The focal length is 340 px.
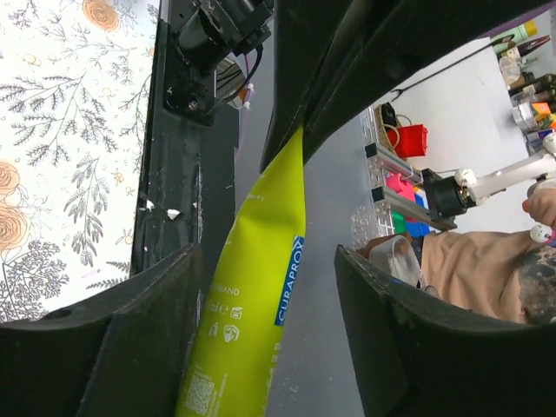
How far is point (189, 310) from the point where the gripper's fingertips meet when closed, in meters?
0.040

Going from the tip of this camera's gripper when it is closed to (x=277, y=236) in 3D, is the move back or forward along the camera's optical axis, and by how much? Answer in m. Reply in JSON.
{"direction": "back", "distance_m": 0.030}

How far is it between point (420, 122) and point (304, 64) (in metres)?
2.494

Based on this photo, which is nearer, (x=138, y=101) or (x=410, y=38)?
(x=410, y=38)

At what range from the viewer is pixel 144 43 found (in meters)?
0.410

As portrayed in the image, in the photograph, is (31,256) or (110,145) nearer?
(31,256)

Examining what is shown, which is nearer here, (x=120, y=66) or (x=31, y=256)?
(x=31, y=256)

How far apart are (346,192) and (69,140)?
48.3 centimetres

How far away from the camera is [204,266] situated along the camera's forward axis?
389 millimetres

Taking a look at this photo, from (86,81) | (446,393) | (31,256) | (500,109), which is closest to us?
(446,393)

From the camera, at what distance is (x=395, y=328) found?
0.080 metres

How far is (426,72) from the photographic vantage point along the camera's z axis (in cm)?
234.3

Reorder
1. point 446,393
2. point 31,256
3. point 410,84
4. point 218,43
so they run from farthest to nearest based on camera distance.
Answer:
point 410,84 > point 218,43 > point 31,256 > point 446,393

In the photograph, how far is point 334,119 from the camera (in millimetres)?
111

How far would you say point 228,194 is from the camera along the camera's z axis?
44.4cm

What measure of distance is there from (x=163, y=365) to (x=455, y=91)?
255.9cm

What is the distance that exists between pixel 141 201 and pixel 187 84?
17.3cm

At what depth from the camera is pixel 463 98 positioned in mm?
2153

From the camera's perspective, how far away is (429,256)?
2.964ft

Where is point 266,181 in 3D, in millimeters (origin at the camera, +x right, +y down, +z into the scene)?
(-2, -11, 124)

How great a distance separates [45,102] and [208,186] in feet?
0.611

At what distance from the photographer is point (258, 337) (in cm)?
11.1

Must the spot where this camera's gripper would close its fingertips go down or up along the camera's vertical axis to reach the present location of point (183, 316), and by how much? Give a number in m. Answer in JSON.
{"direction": "down", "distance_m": 0.020}

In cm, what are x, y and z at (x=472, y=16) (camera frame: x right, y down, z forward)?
(4.1, -4.0, 6.9)

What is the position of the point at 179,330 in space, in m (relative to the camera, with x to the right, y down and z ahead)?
(-0.031, 0.041, 0.116)

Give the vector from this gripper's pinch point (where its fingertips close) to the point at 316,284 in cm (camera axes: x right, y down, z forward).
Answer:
(7.2, 9.5, 37.8)

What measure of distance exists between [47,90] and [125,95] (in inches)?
3.04
